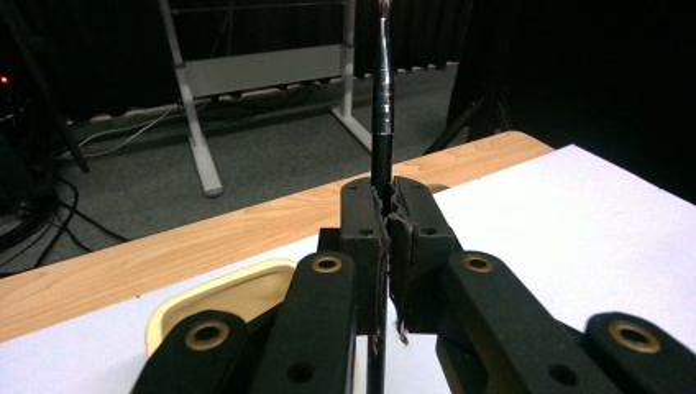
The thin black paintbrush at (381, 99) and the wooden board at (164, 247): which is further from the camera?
The wooden board

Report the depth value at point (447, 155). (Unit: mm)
~539 millimeters

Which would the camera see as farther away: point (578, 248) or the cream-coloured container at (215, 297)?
Point (578, 248)

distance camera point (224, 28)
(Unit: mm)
~1680 millimeters

